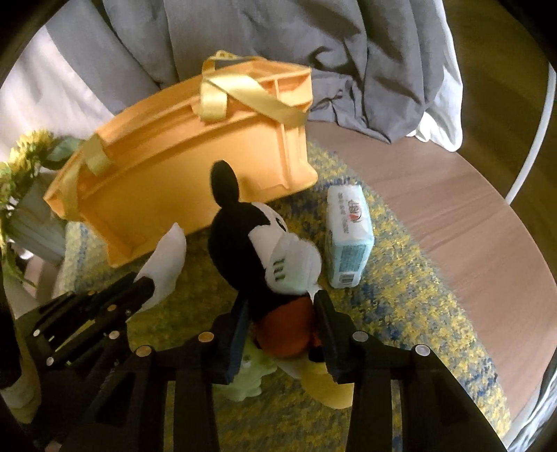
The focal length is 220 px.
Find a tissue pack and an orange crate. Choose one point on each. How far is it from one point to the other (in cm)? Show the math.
Tissue pack: pixel (346, 236), depth ≈ 12.4 cm
Orange crate: pixel (167, 177), depth ≈ 17.6 cm
Difference across the image ≈ 15.7 cm
Depth difference = 17.6 - 12.4 = 5.2 cm
Total distance = √(difference across the image² + depth difference²) = √(15.7² + 5.2²) = 16.5 cm
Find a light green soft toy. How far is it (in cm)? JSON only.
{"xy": [248, 377], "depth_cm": 11.9}
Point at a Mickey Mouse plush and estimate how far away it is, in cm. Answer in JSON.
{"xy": [258, 236], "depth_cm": 10.9}
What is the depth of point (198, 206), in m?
0.219
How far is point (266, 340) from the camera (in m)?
0.104
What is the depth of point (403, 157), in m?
0.284
